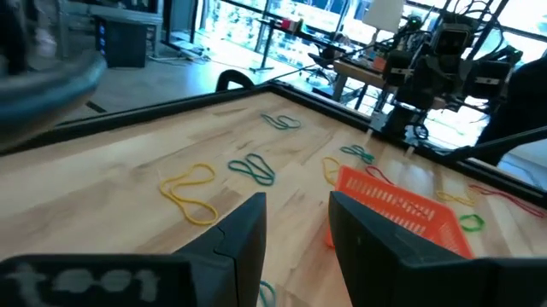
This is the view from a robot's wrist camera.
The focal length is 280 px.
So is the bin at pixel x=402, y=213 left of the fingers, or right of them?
right
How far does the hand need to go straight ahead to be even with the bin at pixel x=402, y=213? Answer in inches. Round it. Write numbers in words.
nine inches
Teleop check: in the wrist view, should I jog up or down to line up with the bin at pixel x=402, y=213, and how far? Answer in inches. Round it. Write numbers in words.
six inches down
